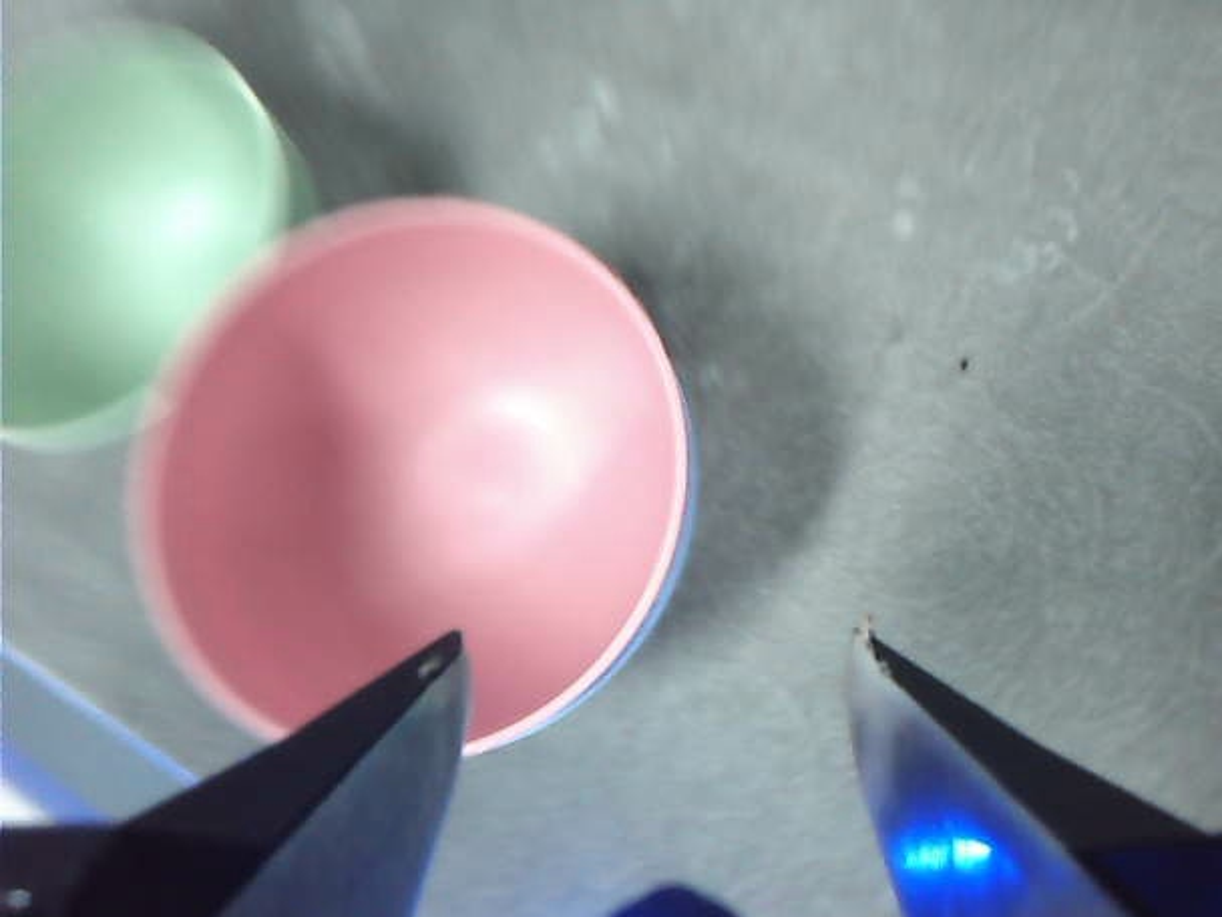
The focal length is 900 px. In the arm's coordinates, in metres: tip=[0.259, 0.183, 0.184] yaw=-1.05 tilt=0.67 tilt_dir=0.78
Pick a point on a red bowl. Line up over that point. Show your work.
Red bowl: pixel (415, 461)
Spot straight below the gripper: (756, 699)
Gap right in the picture ~ -0.115 m
Gap up in the picture ~ 0.079 m
Picture right, in the arm's axes = (cos(yaw), sin(yaw)) = (cos(-1.05), sin(-1.05)) = (0.498, -0.867)
Picture up, in the arm's axes = (-sin(yaw), cos(yaw)) = (0.867, 0.498)
Move = gap right * picture right + gap up * picture up = -0.115 * (0.498, -0.867) + 0.079 * (0.867, 0.498) = (0.011, 0.139) m
Goal = tip + move = (0.259, 0.183) + (0.011, 0.139) = (0.270, 0.322) m
Distance to move = sqrt(0.011**2 + 0.139**2) = 0.139 m
Lined up before the move (within 0.02 m)? 0.139 >= 0.02, so no
